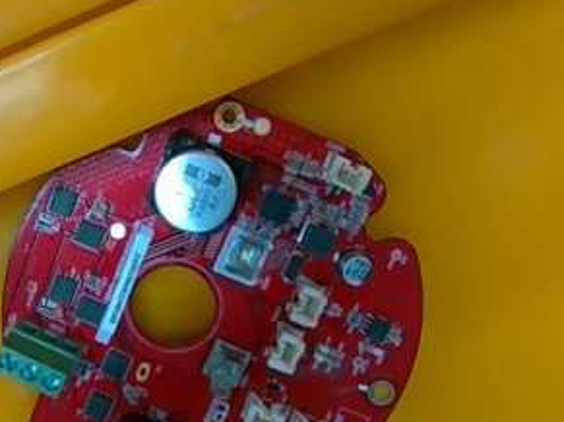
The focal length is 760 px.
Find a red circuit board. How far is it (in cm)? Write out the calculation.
Location: (357, 343)
Edge pixels: (78, 345), (416, 259)
Span in the image = √((416 - 78)² + (345 - 259)²) = 349 px
True span ≈ 7.4 cm
Depth = focal length × true span / span in the image = 760 × 7.4 / 349 = 16.1 cm
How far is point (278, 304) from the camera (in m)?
0.16
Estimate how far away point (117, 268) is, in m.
0.16
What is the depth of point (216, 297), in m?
0.16
